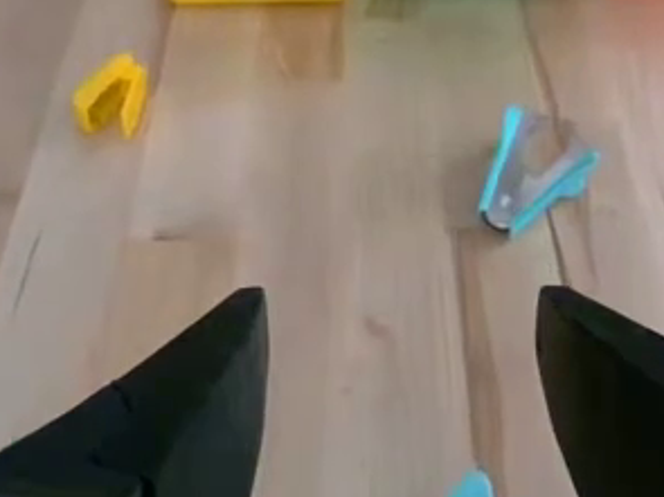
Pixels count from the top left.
How far off is pixel (316, 450) from pixel (286, 140) in mm?
Answer: That's roughly 136 millimeters.
What is the range offset of pixel (286, 140) behind pixel (34, 282) in mm?
Answer: It's 45 millimeters deeper.
Let me know the depth of pixel (638, 394). (Unit: mm)
Answer: Around 79 millimeters.
Estimate the true distance between pixel (34, 282) and pixel (638, 394). (Unit: mm)
Answer: Estimated: 245 millimeters.
Find the distance between pixel (368, 37) and the camera. (Unit: mm)
Answer: Somewhere near 362 millimeters.
